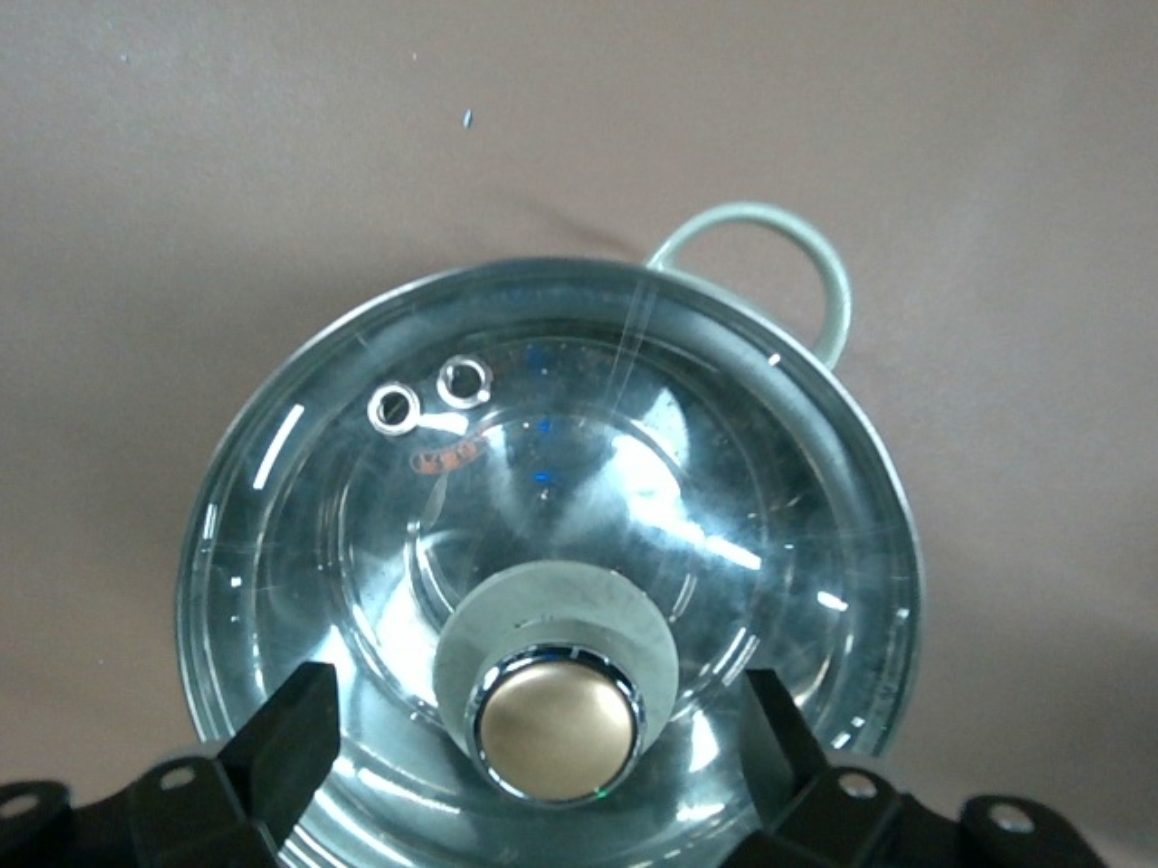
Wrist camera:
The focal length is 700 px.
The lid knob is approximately 4 cm in width.
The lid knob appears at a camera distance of 16 cm.
